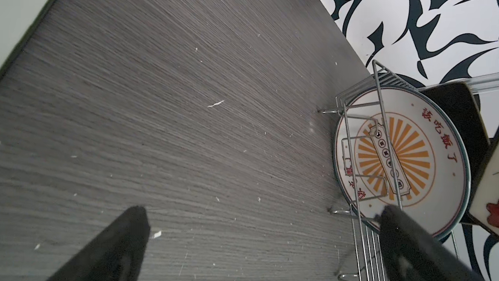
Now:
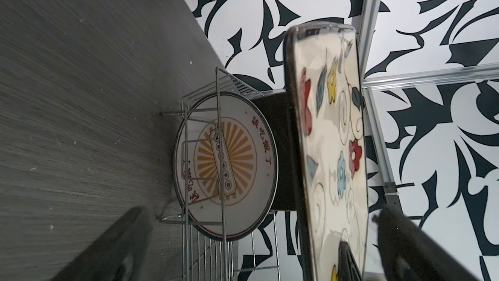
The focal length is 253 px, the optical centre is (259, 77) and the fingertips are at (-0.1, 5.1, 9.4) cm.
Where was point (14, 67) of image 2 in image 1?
[228, 74]
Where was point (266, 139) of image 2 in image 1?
[446, 132]
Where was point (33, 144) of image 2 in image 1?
[243, 132]
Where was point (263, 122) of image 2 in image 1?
[439, 114]
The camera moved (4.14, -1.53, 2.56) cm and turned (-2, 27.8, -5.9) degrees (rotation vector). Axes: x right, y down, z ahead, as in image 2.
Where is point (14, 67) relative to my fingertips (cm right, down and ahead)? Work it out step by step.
Match in image 1: (228, 74)
Lens distortion: small
Corrected for the turn = (228, 74) rotated by (2, -27.8, 5.9) degrees = (85, 52)
Shift in x = 85 - 14 = 71 px
Pixels from centre = 85 - 259 = -174 px
Depth = (focal length * move right - pixels from centre * move ahead) / shift = (253 * 4.14 - (-174) * 2.56) / 71 = (1047.42 - (-445.44)) / 71 = 1492.86 / 71 = 21.0 cm
Right of the camera ~ -20.5 cm
Down from the camera ~ -0.8 cm
Offset = (right, down, depth) - fingertips = (-20.5, -0.8, 21.0) - (-0.1, 5.1, 9.4) = (-20.4, -5.9, 11.6) cm
Between the fingers? no
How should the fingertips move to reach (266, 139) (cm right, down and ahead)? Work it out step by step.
Match in image 1: (446, 132)
Lens distortion: small
Corrected for the turn = (446, 132) rotated by (2, -27.8, 5.9) degrees = (293, 123)
Shift in x = 293 - 266 = 27 px
Pixels from centre = 293 - 259 = 34 px
Depth = (focal length * move right - pixels from centre * move ahead) / shift = (253 * 4.14 - 34 * 2.56) / 27 = (1047.42 - 87.04) / 27 = 960.38 / 27 = 35.6 cm
Right of the camera ~ 0.9 cm
Down from the camera ~ 8.1 cm
Offset = (right, down, depth) - fingertips = (0.9, 8.1, 35.6) - (-0.1, 5.1, 9.4) = (1.0, 3.0, 26.2) cm
Between the fingers? no
